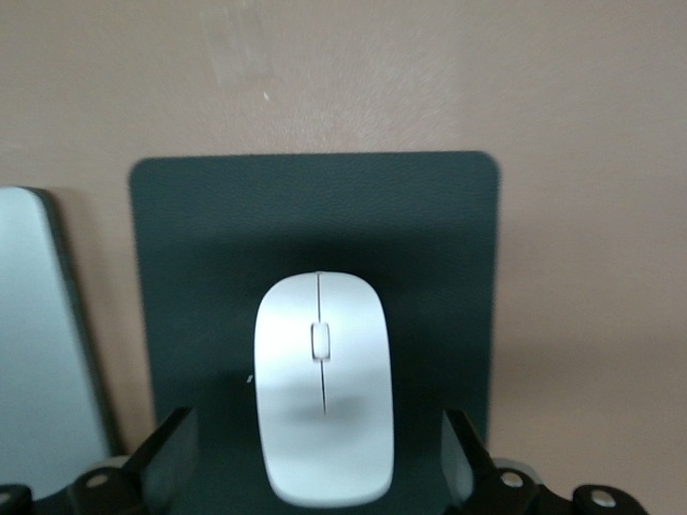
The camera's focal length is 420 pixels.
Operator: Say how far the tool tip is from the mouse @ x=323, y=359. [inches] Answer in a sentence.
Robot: From the fingertips, the distance to the mouse @ x=323, y=359 comes to 1.0 inches.
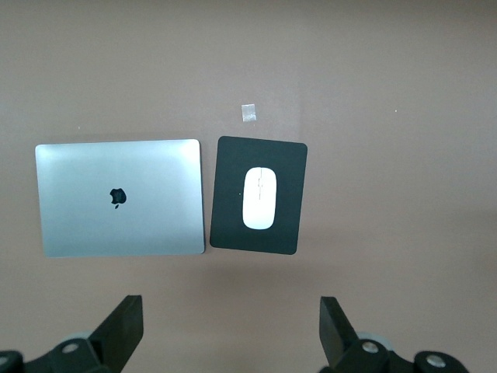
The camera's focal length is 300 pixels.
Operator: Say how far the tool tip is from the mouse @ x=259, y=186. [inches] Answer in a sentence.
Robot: From the fingertips, the distance to the mouse @ x=259, y=186 comes to 15.5 inches.
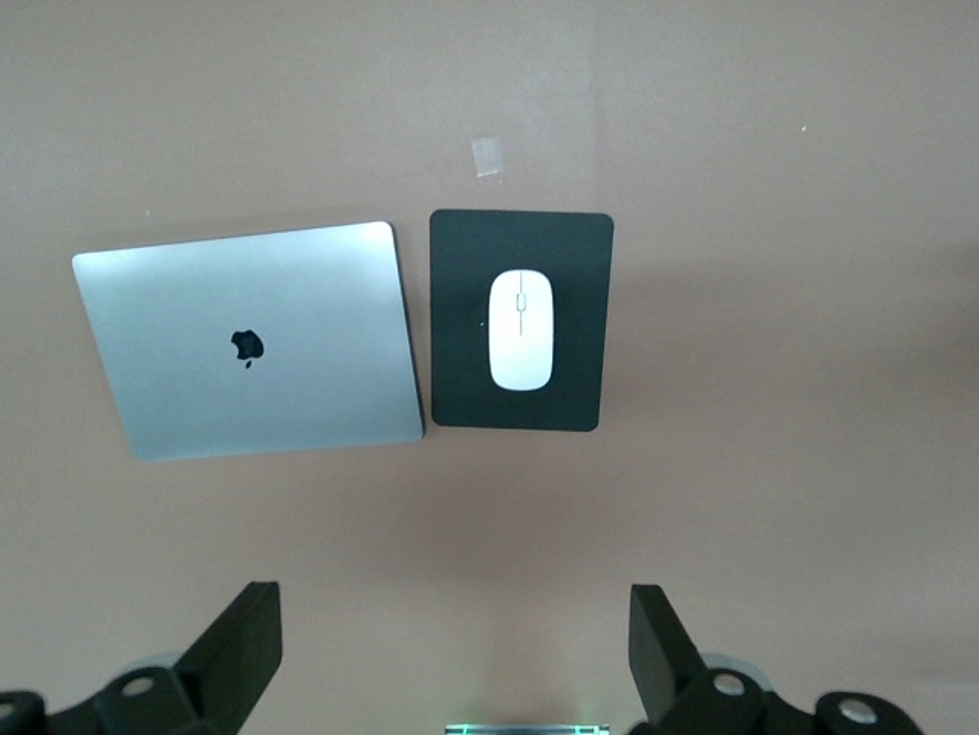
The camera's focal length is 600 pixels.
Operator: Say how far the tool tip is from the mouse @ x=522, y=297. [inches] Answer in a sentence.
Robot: From the fingertips, the distance to the mouse @ x=522, y=297 comes to 15.8 inches.
